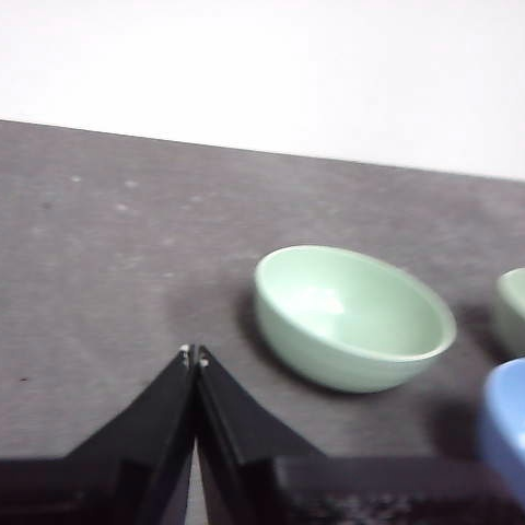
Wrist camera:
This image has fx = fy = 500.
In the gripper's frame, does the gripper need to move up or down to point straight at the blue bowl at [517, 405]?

down

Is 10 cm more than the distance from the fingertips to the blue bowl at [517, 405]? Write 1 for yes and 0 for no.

0

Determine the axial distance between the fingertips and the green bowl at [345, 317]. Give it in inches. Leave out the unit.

10.0

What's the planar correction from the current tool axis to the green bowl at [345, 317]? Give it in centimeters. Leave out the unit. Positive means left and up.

(-12.5, -11.4)

